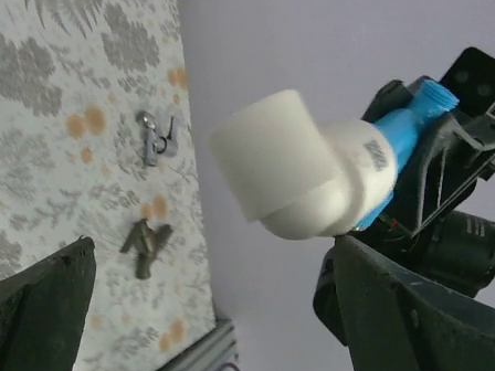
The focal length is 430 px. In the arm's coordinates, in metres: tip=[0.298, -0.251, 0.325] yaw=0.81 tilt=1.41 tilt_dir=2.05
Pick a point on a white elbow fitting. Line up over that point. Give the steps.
White elbow fitting: at (295, 163)
Spot straight below the gripper: (212, 249)
Offset right in the picture ≈ -0.017 m (measured in the arm's xy plane; from this camera angle, the point appears right of the landing spot)
Offset up in the picture ≈ 0.018 m
Picture right, in the arm's axes = (cos(yaw), sin(yaw)) = (cos(0.81), sin(0.81)) = (0.689, 0.724)
Picture up, in the arm's axes = (-sin(yaw), cos(yaw)) = (-0.724, 0.689)
Move = offset right × picture right + offset up × picture up = -0.017 × (0.689, 0.724) + 0.018 × (-0.724, 0.689) = (-0.025, 0.000) m
Target = tip + move = (0.298, -0.251) + (-0.025, 0.000) = (0.273, -0.251) m
Length of the move = √((-0.025)² + 0.000²) = 0.025 m
Lined up already (within 0.02 m)? 0.025 ≥ 0.02, so no
